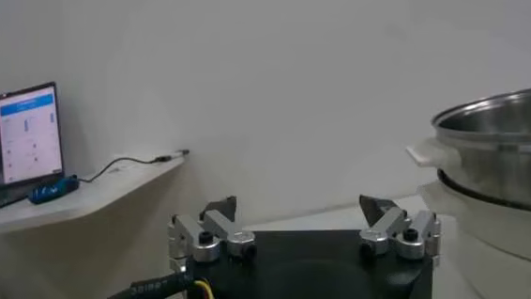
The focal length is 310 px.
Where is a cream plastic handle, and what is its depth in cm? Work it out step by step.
Pixel: (431, 154)
Opposite edges: (407, 153), (458, 153)
Size in pixels = 458 - 407 = 51 px
Real size: about 5.9 cm
Distance = focal length * real size / size in pixels = 310 * 5.9 / 51 = 35.9 cm
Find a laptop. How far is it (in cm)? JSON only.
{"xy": [20, 129], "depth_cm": 78.4}
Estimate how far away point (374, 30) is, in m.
0.683
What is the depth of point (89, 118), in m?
0.807
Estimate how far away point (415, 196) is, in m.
0.710
